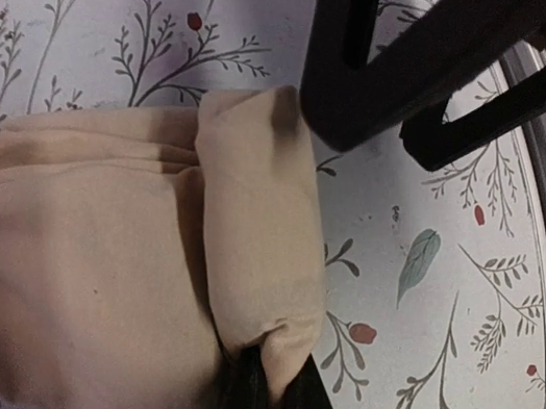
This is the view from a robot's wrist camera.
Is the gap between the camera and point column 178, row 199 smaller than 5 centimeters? Nope
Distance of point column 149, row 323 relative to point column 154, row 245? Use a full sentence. Going straight from point column 154, row 245 to point column 149, row 323 covers 1.9 centimeters.
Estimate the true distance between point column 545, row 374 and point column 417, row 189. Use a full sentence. The direct distance between point column 545, row 374 and point column 417, row 189 works out to 12.7 centimeters.
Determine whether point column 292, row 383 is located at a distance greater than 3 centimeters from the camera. Yep
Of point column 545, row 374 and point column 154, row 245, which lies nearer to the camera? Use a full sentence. From the camera's viewpoint, the closer of point column 545, row 374 and point column 154, row 245 is point column 154, row 245.
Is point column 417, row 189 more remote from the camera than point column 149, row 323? Yep
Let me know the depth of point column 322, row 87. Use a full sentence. The estimated depth of point column 322, row 87 from the camera is 6.4 centimeters.
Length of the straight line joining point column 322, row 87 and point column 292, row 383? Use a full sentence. The segment joining point column 322, row 87 and point column 292, row 383 has a length of 6.6 centimeters.
